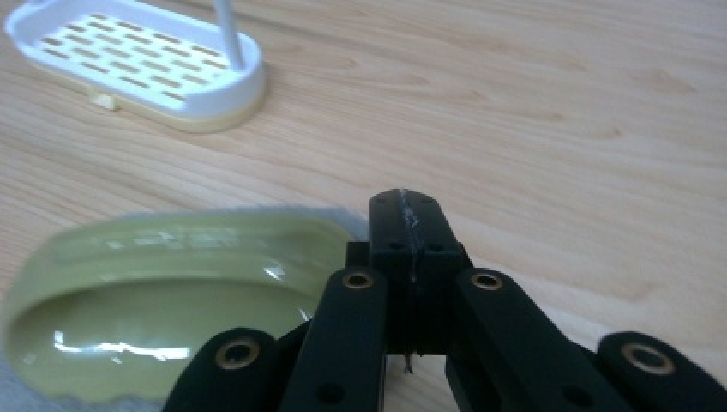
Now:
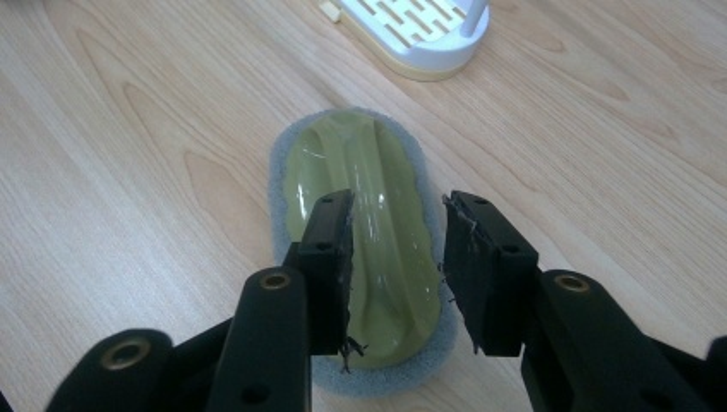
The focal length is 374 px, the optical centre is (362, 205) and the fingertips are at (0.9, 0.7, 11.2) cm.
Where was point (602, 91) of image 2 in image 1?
[403, 83]
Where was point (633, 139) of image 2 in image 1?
[447, 110]
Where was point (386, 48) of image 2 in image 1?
[166, 111]
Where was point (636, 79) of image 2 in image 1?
[429, 66]
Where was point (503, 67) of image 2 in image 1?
[300, 94]
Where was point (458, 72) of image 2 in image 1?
[257, 111]
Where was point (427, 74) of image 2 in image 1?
[221, 121]
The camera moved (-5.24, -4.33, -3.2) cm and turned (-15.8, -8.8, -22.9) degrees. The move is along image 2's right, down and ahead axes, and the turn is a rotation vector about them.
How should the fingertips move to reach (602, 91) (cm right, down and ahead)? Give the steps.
Match in image 1: (403, 83)
Lens distortion: small
With the camera's turn undone = (403, 83) rotated by (15.8, 8.8, 22.9) degrees = (547, -7)
Parallax in y = -7 − 91 = -98 px
Pixels from centre = -7 − 205 = -212 px
Depth = (focal length × move down − pixels from centre × move ahead) ÷ parallax = (374 × (-4.33) − (-212) × (-3.2)) ÷ (-98) = (-1619.42 − 678.4) ÷ (-98) = -2297.82 ÷ (-98) = 23.4 cm
Right of the camera = (x − centre x) × depth ÷ focal length = (602 − 362) × 23.4 ÷ 374 = 15.0 cm
Down from the camera = (y − centre y) × depth ÷ focal length = (91 − 205) × 23.4 ÷ 374 = -7.1 cm
Offset = (right, down, depth) − fingertips = (15.0, -7.1, 23.4) − (0.9, 0.7, 11.2) = (14.1, -7.8, 12.2) cm
Between the fingers? no
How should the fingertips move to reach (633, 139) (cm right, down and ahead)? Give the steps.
Match in image 1: (447, 110)
Lens distortion: small
With the camera's turn undone = (447, 110) rotated by (15.8, 8.8, 22.9) degrees = (581, 45)
Parallax in y = 45 − 139 = -94 px
Pixels from centre = 45 − 205 = -160 px
Depth = (focal length × move down − pixels from centre × move ahead) ÷ parallax = (374 × (-4.33) − (-160) × (-3.2)) ÷ (-94) = (-1619.42 − 512) ÷ (-94) = -2131.42 ÷ (-94) = 22.7 cm
Right of the camera ≈ 16.6 cm
Down from the camera ≈ -4.0 cm
Offset = (right, down, depth) − fingertips = (16.6, -4.0, 22.7) − (0.9, 0.7, 11.2) = (15.7, -4.7, 11.5) cm
Between the fingers? no
